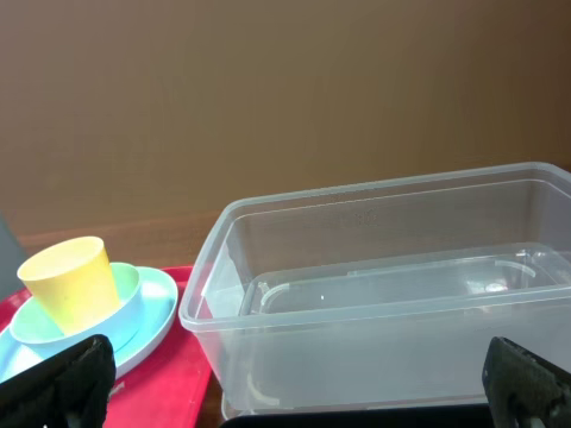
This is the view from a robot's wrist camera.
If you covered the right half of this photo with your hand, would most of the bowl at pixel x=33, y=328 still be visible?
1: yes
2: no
1
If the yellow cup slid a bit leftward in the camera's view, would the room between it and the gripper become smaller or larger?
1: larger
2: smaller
1
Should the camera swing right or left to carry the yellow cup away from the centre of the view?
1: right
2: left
1
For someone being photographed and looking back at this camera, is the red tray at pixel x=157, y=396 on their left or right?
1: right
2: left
1
